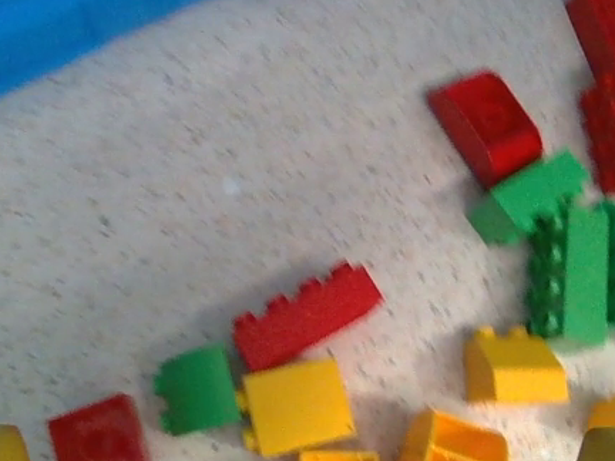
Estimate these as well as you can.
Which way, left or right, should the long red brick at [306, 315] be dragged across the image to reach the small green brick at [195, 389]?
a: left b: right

a

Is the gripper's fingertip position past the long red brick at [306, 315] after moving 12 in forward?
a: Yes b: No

a

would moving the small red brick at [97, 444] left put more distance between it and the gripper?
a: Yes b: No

a

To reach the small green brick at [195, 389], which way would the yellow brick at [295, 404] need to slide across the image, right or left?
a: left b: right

a

